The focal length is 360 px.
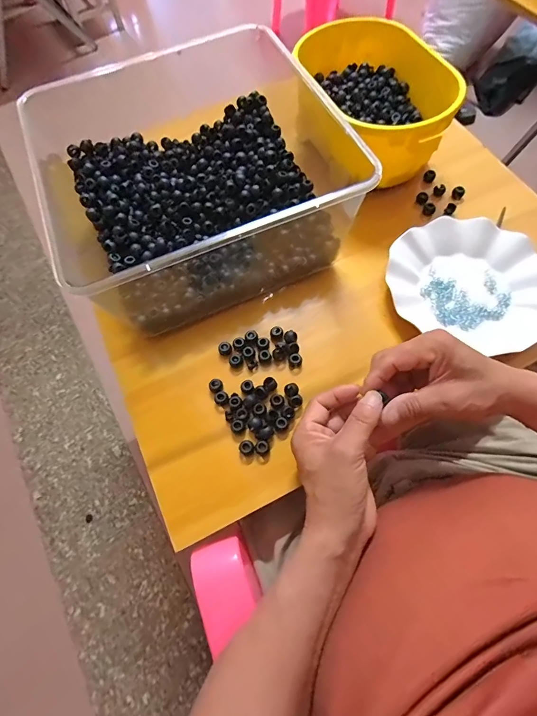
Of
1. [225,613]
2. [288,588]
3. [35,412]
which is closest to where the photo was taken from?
[288,588]

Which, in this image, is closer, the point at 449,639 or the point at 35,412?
the point at 449,639

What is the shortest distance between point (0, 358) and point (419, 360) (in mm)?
1132

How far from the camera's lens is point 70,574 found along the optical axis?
78.8 cm

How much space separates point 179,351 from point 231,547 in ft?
0.734

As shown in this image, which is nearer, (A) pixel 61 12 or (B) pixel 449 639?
(B) pixel 449 639

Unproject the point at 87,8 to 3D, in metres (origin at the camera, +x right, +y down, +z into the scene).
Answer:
(-0.823, -1.591, 1.655)

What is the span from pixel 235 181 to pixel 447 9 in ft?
4.810

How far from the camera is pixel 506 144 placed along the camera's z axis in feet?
4.687

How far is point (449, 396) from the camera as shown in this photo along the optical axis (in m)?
0.298

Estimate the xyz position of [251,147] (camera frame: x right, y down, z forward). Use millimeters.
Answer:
(-23, -275, 475)

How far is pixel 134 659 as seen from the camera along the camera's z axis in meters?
0.717

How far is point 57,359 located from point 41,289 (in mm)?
250

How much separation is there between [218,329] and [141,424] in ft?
0.492

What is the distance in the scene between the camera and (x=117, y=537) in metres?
0.812

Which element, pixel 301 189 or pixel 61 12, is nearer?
pixel 301 189

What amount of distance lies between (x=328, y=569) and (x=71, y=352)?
0.958m

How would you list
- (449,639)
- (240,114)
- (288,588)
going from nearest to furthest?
(449,639), (288,588), (240,114)

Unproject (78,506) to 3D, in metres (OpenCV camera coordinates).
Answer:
(-0.441, 0.344, 0.844)

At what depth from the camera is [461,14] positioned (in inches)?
50.93

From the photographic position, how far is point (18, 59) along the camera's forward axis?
1.588 meters

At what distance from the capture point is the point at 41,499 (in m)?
0.857

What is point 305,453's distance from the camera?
0.318 meters
